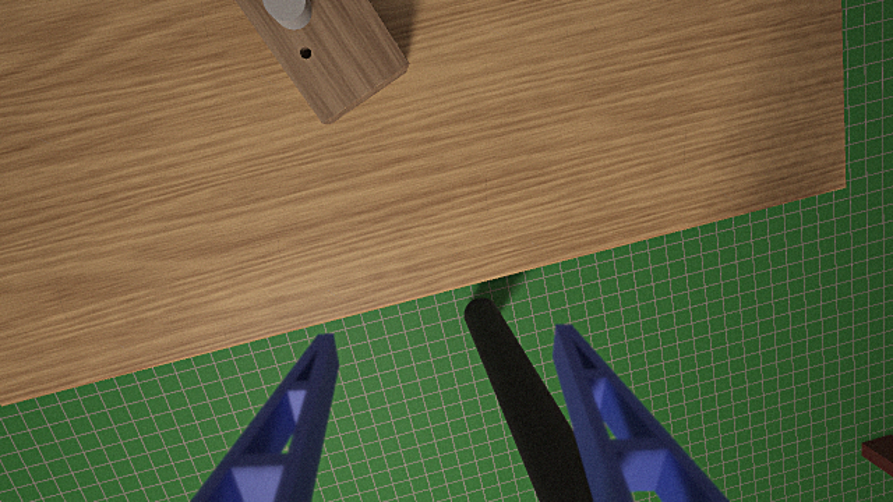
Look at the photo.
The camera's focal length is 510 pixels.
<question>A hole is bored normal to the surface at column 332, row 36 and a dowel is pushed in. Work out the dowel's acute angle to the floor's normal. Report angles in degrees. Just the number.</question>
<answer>0</answer>
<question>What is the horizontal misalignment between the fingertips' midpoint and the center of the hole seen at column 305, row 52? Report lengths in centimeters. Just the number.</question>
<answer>11.1</answer>
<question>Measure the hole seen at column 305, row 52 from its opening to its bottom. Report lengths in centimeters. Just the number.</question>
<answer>1.0</answer>
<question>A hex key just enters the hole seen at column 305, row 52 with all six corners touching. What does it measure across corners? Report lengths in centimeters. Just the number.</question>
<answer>0.8</answer>
